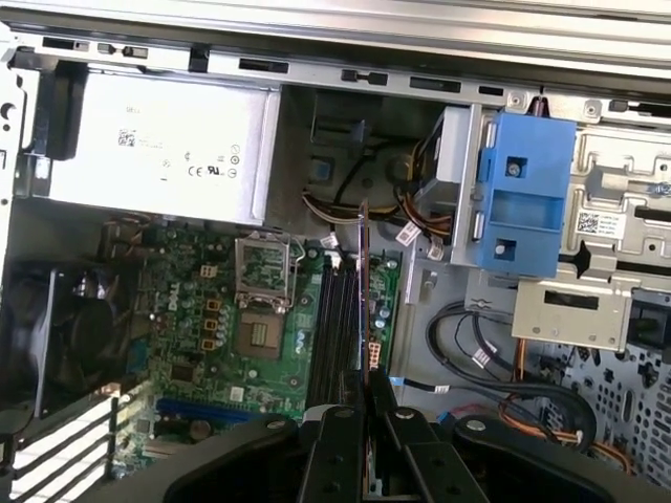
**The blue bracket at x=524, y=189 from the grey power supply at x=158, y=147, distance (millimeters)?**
202 millimeters.

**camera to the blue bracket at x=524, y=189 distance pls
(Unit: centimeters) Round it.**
21 centimeters.

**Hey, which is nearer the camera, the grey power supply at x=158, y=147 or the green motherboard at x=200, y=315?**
The grey power supply.

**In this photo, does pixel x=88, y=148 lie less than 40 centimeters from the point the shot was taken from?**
Yes.

